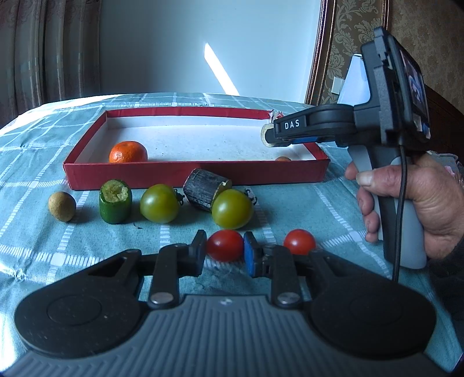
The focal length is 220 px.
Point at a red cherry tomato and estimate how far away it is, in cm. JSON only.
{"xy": [225, 245], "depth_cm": 14.0}
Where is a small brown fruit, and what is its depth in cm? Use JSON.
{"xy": [61, 206], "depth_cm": 14.9}
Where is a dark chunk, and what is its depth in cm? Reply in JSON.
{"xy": [203, 190], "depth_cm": 18.7}
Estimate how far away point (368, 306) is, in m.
0.048
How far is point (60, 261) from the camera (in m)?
0.124
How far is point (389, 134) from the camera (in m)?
0.108
